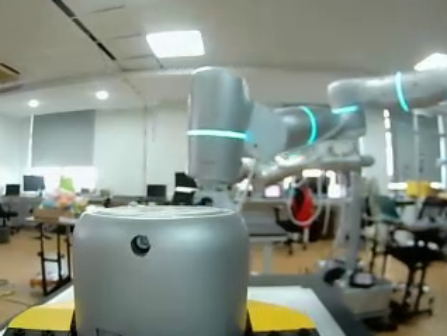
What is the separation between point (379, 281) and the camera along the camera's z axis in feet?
6.087

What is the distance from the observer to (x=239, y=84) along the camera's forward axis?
0.485 meters

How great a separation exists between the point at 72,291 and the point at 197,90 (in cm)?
54.2

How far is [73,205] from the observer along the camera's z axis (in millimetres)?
2136

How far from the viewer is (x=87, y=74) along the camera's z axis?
3.921 meters

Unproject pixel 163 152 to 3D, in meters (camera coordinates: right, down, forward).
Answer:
(-1.037, -0.272, 5.124)

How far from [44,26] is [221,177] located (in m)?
2.950

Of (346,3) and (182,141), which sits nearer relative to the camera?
(346,3)

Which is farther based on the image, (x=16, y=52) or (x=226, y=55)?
(x=226, y=55)

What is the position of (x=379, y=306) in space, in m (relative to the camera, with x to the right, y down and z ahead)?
(1.175, 0.963, 1.764)

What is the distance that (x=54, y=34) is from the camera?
8.439 feet

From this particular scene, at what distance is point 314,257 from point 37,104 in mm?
5161

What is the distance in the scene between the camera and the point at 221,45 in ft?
11.092

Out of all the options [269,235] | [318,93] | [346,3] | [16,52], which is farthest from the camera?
[318,93]

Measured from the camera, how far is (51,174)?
493.2cm

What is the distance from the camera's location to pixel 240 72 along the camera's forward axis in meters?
4.057

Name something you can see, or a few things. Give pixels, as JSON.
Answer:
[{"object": "smooth grey cylindrical inspection probe", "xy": [160, 251]}]

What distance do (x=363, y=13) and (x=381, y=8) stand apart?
21.1cm
